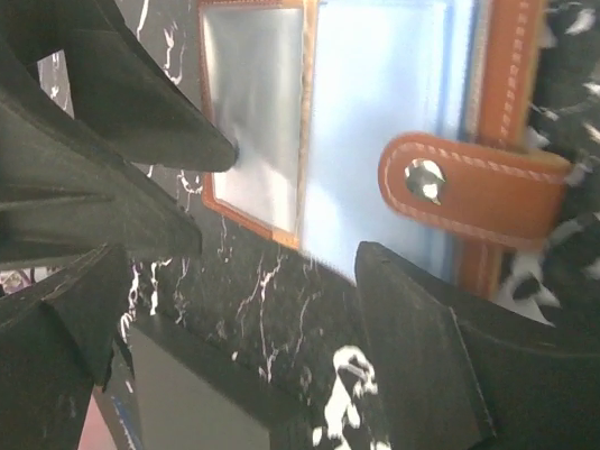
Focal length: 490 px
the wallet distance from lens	0.150 m.
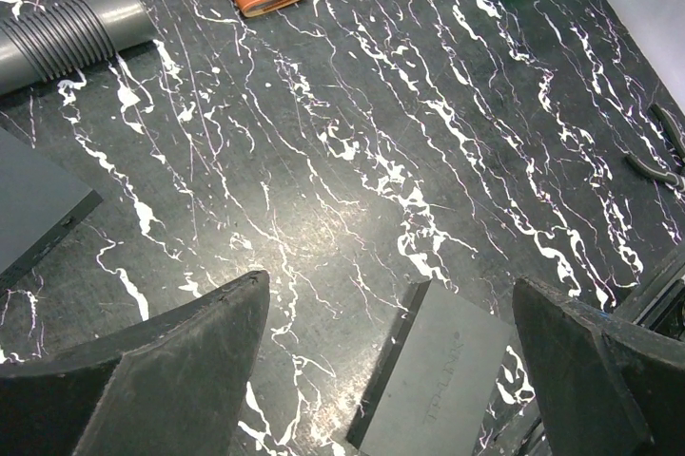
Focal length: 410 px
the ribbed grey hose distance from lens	0.313 m.
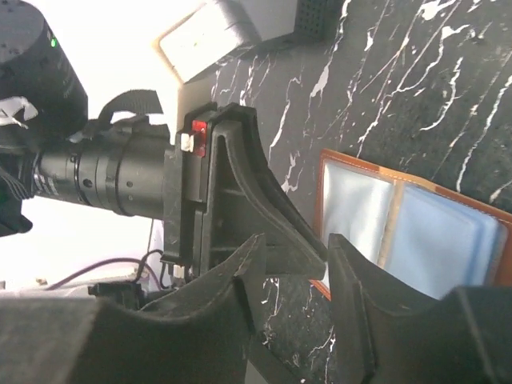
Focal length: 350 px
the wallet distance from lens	0.165 m.
